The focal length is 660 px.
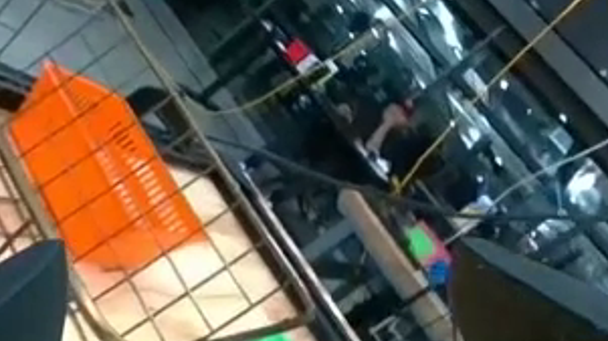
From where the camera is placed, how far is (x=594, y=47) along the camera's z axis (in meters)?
3.87

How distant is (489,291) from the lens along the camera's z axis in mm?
99

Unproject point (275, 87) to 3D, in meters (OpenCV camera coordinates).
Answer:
(-0.179, -0.495, 3.921)

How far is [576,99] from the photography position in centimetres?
382.2

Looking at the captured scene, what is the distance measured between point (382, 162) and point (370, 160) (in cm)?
6.7

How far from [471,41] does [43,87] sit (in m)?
3.69

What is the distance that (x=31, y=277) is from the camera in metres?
0.09

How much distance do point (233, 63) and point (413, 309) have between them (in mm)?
2506

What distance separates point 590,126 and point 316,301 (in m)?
3.34

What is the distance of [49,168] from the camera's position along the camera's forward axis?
0.44 m

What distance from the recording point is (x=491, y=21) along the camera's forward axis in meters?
3.93

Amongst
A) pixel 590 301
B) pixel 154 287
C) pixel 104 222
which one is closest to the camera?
pixel 590 301

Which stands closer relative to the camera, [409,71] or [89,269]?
[89,269]

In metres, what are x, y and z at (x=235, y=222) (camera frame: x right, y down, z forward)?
(-0.086, 0.064, 0.804)

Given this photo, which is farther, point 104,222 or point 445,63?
point 445,63

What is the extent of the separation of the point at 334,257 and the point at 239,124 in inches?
75.78

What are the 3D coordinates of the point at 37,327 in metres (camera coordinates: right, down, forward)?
(-0.037, 0.022, 0.087)

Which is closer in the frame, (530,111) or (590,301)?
(590,301)

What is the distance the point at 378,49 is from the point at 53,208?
359.1cm

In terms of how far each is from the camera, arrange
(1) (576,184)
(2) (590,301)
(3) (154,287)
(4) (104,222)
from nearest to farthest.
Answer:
1. (2) (590,301)
2. (4) (104,222)
3. (3) (154,287)
4. (1) (576,184)

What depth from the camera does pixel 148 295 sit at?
487 millimetres

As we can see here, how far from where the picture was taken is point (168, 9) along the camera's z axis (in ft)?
13.43

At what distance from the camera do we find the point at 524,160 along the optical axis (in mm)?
3804
